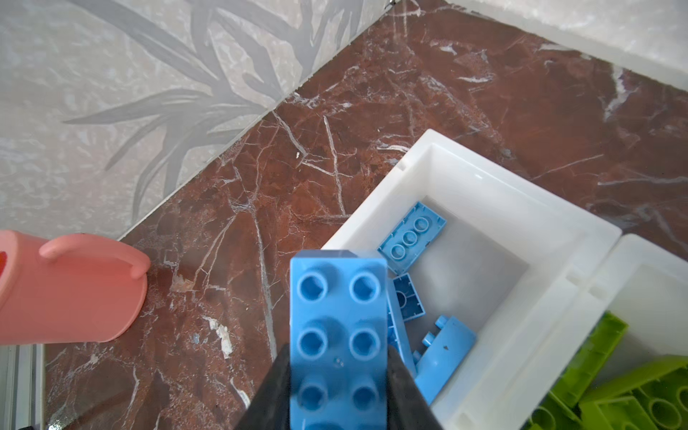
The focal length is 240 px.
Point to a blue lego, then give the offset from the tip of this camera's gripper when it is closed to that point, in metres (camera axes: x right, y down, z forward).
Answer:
[337, 297], offset (0.002, -0.026, -0.016)

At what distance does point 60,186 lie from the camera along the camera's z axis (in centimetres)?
34.0

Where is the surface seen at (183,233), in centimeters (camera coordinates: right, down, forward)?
(-20.2, 2.1, 32.4)

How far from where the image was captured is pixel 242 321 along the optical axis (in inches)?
10.00

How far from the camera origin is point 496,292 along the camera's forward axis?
7.66 inches

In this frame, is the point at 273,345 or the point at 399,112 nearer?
the point at 273,345

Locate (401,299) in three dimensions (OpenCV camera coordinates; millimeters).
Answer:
(55, 64, 199)

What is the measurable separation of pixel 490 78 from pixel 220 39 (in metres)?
0.351

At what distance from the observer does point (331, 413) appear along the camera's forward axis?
0.076 meters

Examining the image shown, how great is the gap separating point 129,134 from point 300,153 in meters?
0.253

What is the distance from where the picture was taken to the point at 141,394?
258mm

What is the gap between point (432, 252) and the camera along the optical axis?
8.72 inches

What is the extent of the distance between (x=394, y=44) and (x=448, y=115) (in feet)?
0.463

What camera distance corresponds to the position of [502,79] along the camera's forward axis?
0.269 m

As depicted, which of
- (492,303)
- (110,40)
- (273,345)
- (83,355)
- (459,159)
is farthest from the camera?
(83,355)

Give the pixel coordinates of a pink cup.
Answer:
(71, 287)

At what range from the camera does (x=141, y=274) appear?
29.5 cm
